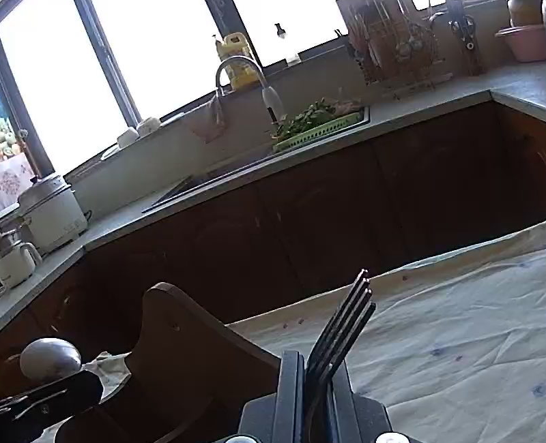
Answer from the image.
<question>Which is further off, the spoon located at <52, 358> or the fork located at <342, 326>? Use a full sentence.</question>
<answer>Of the two, the spoon located at <52, 358> and the fork located at <342, 326>, the farther is the spoon.</answer>
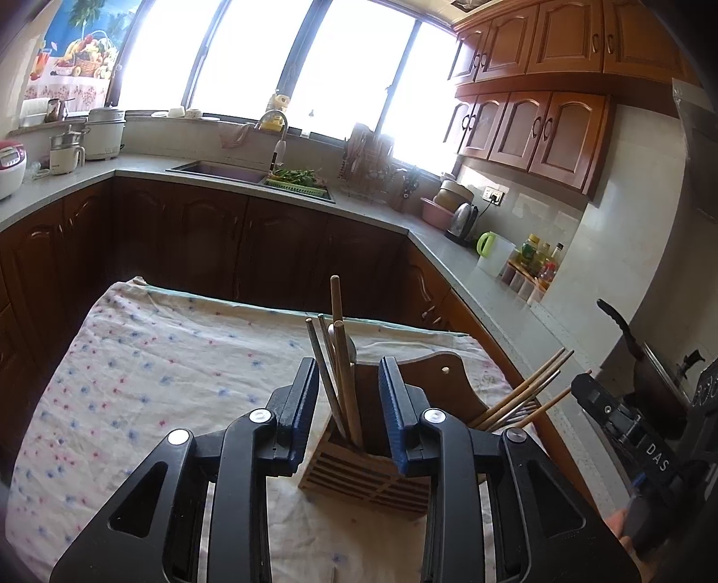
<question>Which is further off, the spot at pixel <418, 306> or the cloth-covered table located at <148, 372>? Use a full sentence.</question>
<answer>Of the two, the spot at pixel <418, 306> and the cloth-covered table located at <148, 372>, the farther is the spot at pixel <418, 306>.</answer>
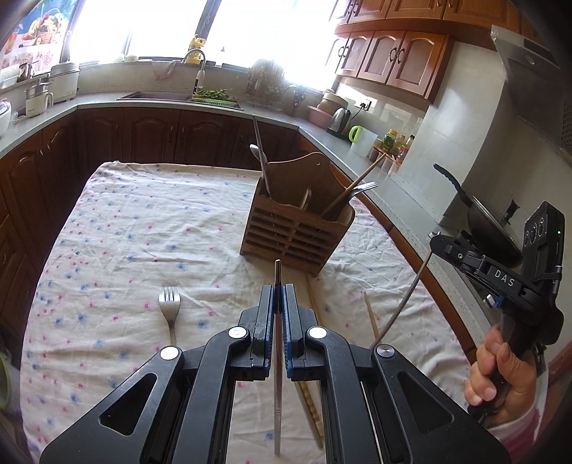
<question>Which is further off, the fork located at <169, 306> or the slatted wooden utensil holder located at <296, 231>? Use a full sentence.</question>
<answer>Of the two, the fork located at <169, 306> and the slatted wooden utensil holder located at <296, 231>, the farther is the slatted wooden utensil holder.</answer>
